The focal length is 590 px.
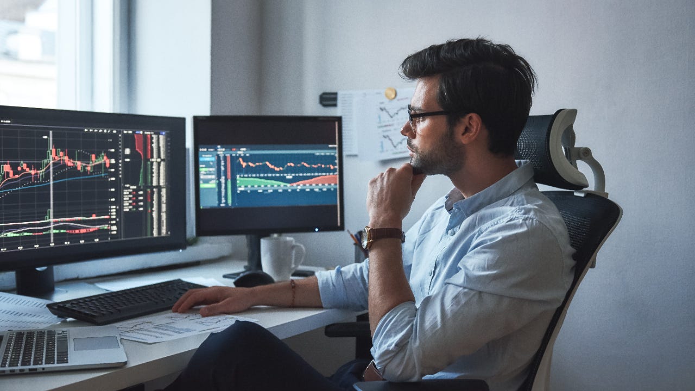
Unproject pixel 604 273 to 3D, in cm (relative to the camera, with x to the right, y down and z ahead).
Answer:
(75, 23, 174)

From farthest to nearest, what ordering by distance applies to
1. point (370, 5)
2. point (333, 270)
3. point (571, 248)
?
point (370, 5), point (333, 270), point (571, 248)

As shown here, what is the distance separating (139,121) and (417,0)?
3.36 ft

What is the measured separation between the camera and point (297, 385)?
3.41ft

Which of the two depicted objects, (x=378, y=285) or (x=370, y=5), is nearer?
(x=378, y=285)

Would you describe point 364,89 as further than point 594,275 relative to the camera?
Yes

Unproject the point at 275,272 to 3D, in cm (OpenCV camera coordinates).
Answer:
(-22, 23, 180)

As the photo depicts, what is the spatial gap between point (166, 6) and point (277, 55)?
0.45 metres

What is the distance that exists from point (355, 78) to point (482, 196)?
3.45 ft

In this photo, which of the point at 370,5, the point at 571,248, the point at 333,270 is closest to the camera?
the point at 571,248

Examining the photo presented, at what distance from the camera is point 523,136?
4.16 ft

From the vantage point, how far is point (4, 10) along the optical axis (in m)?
1.92

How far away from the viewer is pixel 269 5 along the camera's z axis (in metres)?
2.38

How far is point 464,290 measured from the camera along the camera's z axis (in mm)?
1039

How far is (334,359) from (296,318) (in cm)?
100

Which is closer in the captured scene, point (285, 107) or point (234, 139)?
point (234, 139)

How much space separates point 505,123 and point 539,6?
0.75 meters

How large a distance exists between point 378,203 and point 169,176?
2.32 ft

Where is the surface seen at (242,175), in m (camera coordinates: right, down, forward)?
(-0.33, -0.06, 1.88)

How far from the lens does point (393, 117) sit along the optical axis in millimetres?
2105

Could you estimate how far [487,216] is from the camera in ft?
3.97

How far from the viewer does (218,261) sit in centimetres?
216

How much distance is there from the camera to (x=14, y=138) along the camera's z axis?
1.37 meters
